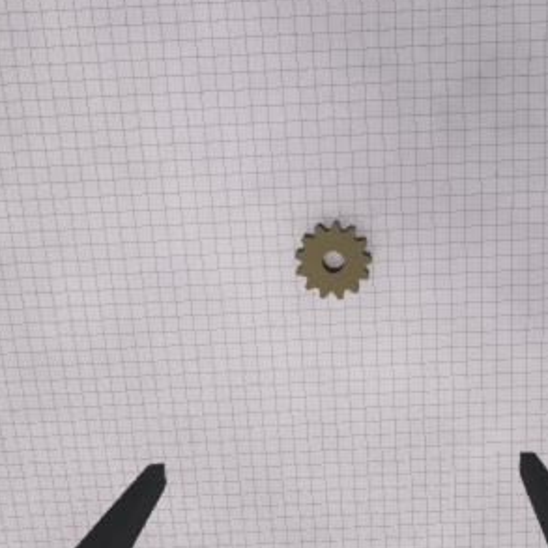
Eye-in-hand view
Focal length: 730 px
From the wrist cam's viewpoint, getting the tool on the surface at column 524, row 167 means going up.
Centering the tool tip on the surface at column 528, row 174 calls for a sideways translation of 9.3 centimetres right.
The camera's distance to the gear at pixel column 326, row 274 comes out to 40.1 centimetres.
In the end effector frame, the vertical misalignment between the approach axis and the surface at column 528, row 174 is 4.4 centimetres up.
The fingertips would come level with the surface at column 528, row 174 after a forward move of 26.5 centimetres.
The lateral offset of the gear at pixel column 326, row 274 from the gripper fingertips is 1.9 centimetres left.
The left/right displacement of the surface at column 524, row 167 relative to the tool tip is 9.1 centimetres right.
